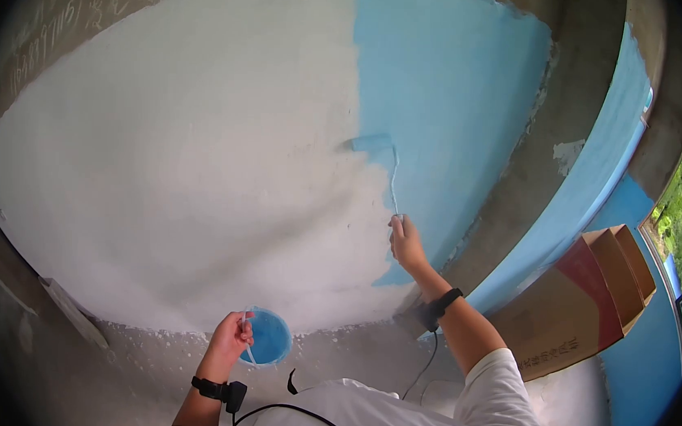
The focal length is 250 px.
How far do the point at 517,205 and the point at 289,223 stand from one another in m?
0.703

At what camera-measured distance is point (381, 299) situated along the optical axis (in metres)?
1.271

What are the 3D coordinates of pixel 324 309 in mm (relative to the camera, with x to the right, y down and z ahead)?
(-86, 512, 1255)

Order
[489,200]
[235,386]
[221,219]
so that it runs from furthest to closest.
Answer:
[489,200]
[221,219]
[235,386]

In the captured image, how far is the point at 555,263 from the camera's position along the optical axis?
1.025m

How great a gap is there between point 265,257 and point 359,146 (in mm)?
501

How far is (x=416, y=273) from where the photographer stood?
0.475 m

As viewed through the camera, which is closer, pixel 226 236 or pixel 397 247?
pixel 397 247

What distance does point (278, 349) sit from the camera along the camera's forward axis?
2.135ft

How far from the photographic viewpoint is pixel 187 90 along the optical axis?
377 millimetres

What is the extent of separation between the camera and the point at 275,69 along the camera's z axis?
393 millimetres

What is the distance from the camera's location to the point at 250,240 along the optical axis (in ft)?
2.404

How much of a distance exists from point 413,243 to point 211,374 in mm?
482

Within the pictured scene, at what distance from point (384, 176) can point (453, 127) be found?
0.746ft

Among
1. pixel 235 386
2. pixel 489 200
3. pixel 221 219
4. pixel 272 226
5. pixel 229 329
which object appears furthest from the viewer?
pixel 489 200

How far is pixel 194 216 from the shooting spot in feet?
1.927

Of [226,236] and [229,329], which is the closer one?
[229,329]

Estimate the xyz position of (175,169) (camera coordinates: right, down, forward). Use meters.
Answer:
(-0.374, -0.093, 0.470)

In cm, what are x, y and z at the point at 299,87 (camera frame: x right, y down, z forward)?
(-8.0, -23.8, 43.0)

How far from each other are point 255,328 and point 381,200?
523mm

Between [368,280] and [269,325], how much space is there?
524mm

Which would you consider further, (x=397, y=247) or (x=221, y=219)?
(x=221, y=219)

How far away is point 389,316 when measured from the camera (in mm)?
1547
